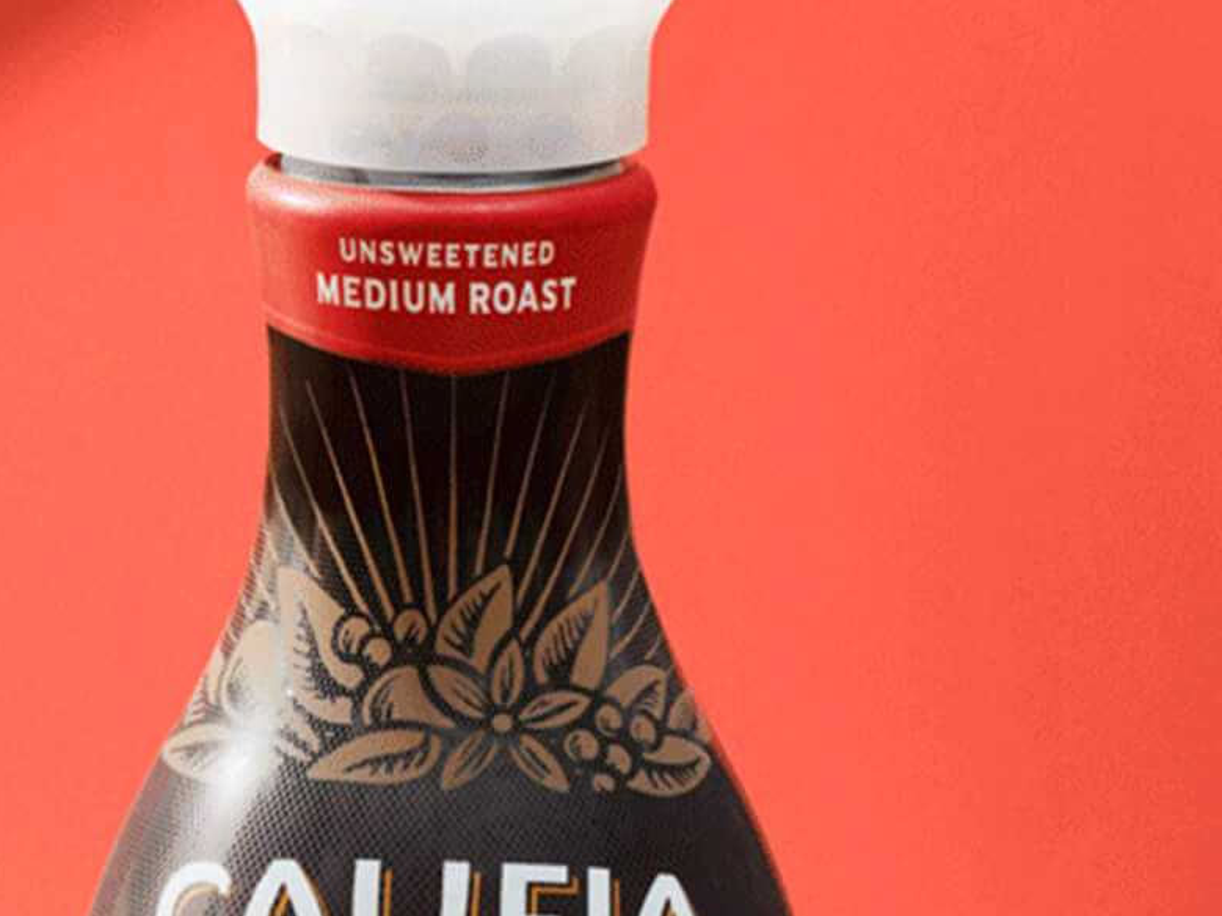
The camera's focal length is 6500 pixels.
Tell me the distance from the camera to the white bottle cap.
~84.6 cm
